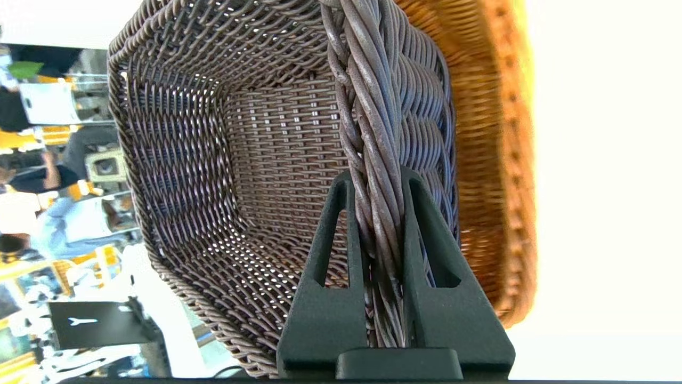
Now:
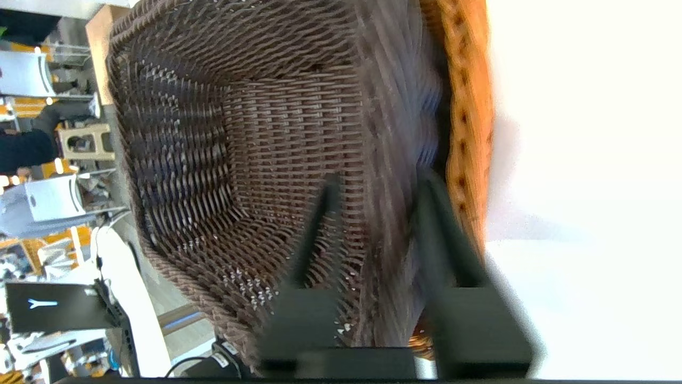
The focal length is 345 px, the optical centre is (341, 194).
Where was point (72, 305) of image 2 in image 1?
[109, 322]
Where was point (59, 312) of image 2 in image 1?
[99, 328]
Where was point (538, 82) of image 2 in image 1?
[562, 90]
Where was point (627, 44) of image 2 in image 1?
[645, 51]
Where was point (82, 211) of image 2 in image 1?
[108, 231]
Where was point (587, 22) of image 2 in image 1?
[605, 33]
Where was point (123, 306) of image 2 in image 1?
[155, 322]
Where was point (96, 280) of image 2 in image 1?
[129, 297]
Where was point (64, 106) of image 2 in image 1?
[88, 132]
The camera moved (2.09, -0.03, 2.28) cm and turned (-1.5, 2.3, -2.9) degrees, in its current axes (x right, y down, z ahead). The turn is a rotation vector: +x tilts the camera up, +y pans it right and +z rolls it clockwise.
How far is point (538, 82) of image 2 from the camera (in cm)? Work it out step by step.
Match in image 1: (562, 90)
Lens distortion: small
Corrected for the turn = (562, 90) rotated by (1.5, -2.3, 2.9) degrees = (550, 94)
Disparity in x = 550 - 538 = 12 px
Pixels from centre = 550 - 341 = 209 px
Depth = (focal length * move right - pixels from centre * move ahead) / disparity = (345 * 2.09 - 209 * 2.28) / 12 = (721.05 - 476.52) / 12 = 244.53 / 12 = 20.4 cm
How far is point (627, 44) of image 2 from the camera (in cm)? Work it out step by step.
Match in image 1: (645, 51)
Lens distortion: small
Corrected for the turn = (645, 51) rotated by (1.5, -2.3, 2.9) degrees = (631, 60)
Disparity in y = 60 - 44 = 16 px
Pixels from centre = 60 - 194 = -134 px
Depth = (focal length * move down - pixels from centre * move ahead) / disparity = (345 * (-0.03) - (-134) * 2.28) / 16 = (-10.35 - (-305.52)) / 16 = 295.17 / 16 = 18.4 cm
